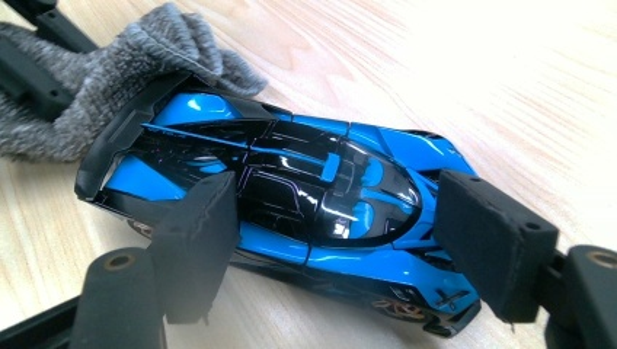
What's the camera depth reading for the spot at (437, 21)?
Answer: approx. 0.212 metres
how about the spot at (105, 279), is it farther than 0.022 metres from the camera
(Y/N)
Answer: Y
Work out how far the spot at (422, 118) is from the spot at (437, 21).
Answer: approx. 0.095 metres
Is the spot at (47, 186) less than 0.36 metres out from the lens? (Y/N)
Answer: Y
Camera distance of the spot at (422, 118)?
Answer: approx. 0.161 metres
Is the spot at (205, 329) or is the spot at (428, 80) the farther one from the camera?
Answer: the spot at (428, 80)
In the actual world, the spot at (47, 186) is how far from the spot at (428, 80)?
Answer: approx. 0.203 metres
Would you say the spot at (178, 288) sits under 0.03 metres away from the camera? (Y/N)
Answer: N
